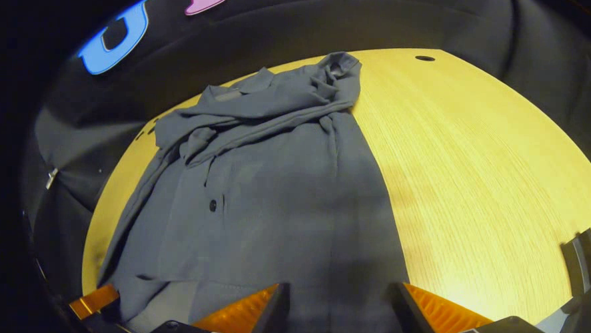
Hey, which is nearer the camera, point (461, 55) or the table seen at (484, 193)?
The table seen at (484, 193)
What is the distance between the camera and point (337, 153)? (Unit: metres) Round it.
Approximately 0.24 metres
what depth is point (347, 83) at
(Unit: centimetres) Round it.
Approximately 32 centimetres
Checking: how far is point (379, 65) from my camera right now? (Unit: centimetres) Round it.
Approximately 44 centimetres
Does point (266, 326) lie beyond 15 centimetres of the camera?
Nope
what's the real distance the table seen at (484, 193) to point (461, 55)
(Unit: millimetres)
Approximately 726 millimetres
